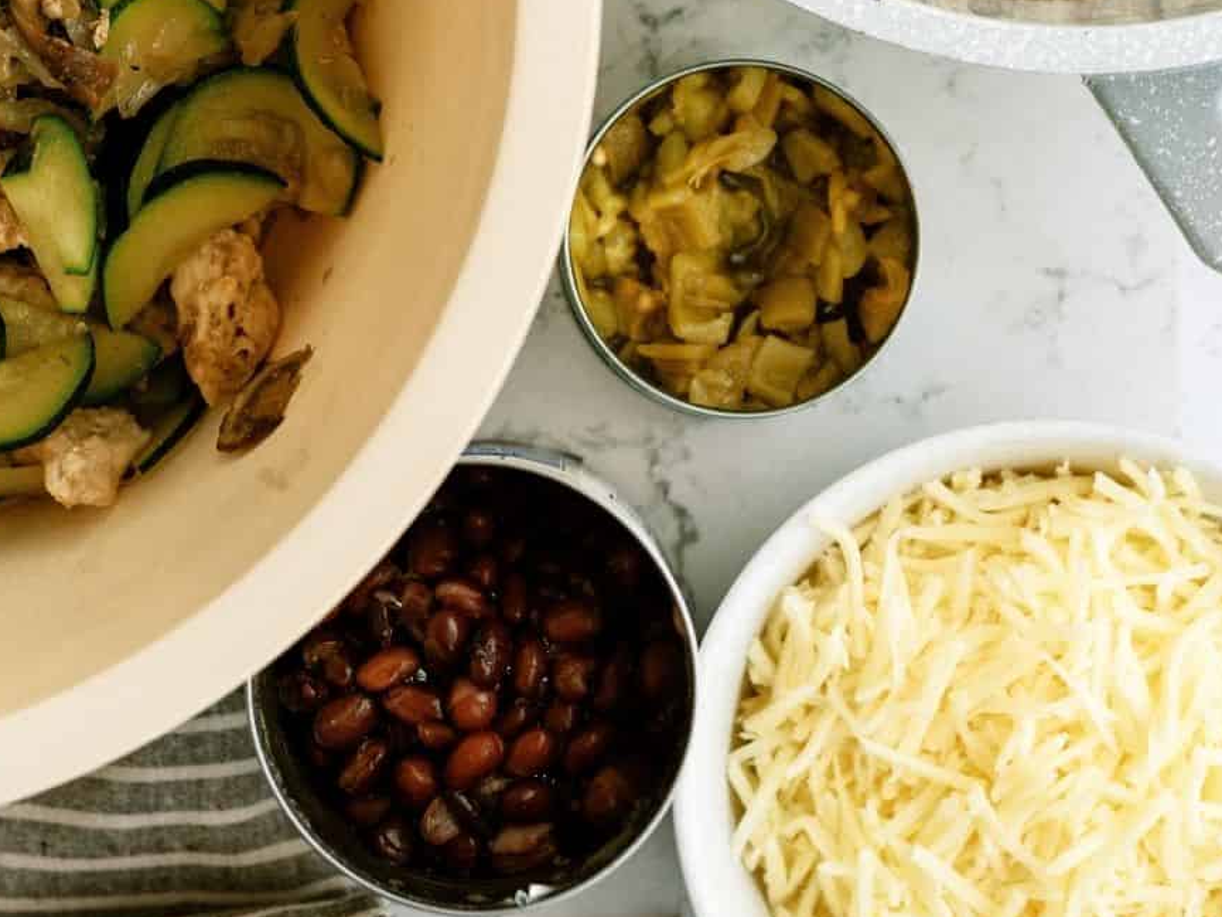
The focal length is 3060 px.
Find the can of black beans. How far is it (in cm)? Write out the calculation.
Position in the image: (488, 692)
Endpoints: (355, 880), (620, 500)
Size in pixels = √((620 - 355)² + (880 - 500)²) = 463 px
Actual size ≈ 8.0 cm
Distance from the camera = focal length · actual size / size in pixels = 3060 · 8.0 / 463 = 52.9 cm
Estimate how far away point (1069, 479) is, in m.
0.531
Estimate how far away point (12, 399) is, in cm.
44.6
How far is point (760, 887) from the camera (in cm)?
53.0
